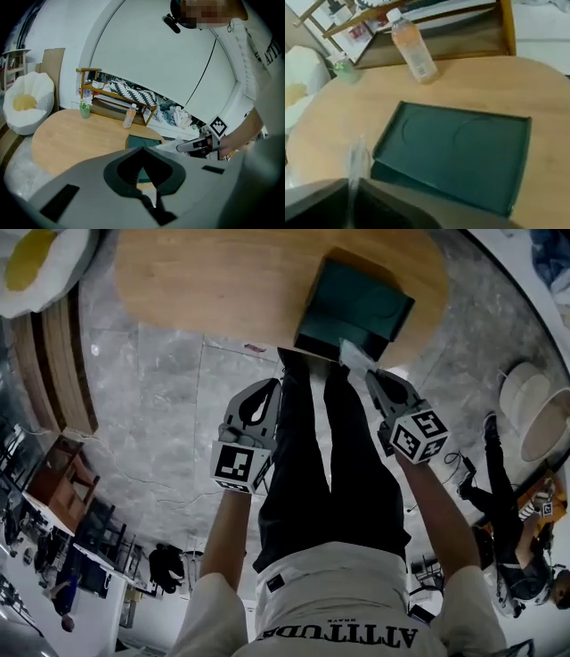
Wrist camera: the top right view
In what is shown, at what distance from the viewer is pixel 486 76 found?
435 millimetres

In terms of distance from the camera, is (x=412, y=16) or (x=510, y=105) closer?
(x=510, y=105)

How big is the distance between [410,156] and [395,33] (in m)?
0.268

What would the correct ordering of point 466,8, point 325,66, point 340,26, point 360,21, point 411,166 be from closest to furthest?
1. point 411,166
2. point 360,21
3. point 340,26
4. point 466,8
5. point 325,66

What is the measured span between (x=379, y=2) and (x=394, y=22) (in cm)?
9.3

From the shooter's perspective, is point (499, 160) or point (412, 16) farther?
point (412, 16)

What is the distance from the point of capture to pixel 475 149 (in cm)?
27.7

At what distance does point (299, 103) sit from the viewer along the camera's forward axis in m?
1.104

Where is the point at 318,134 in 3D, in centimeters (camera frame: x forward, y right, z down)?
(53.2, -40.5, 8.7)

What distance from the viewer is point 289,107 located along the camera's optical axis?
111.3cm

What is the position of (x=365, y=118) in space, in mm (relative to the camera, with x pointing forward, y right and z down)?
(494, -188, 14)

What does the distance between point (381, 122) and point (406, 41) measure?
0.235 meters

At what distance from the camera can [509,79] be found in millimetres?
410

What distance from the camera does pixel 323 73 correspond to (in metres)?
1.160

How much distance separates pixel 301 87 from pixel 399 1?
4.634 feet

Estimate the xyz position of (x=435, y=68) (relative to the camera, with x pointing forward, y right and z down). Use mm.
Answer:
(461, 26, -125)

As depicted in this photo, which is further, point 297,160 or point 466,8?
point 466,8

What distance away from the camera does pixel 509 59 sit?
441 mm

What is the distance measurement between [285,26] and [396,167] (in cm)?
167.3

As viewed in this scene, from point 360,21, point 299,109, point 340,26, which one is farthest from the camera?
point 299,109

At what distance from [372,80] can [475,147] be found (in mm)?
469

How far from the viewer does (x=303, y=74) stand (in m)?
1.193

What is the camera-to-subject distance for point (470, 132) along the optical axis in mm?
295
